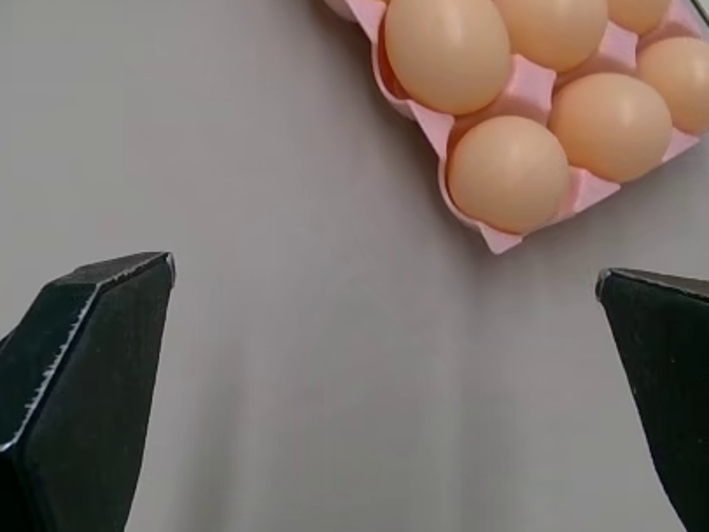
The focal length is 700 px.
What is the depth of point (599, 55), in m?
0.252
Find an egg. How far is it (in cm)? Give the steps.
Position in the image: (443, 28)
Opposite edges: (392, 70), (499, 16)
Size in the image = √((499 - 392)² + (70 - 16)²) = 120 px
Physical size ≈ 3.8 cm
Depth = focal length · physical size / size in the image = 700 · 3.8 / 120 = 22.2 cm
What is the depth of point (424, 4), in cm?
22.4
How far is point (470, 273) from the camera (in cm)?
24.4
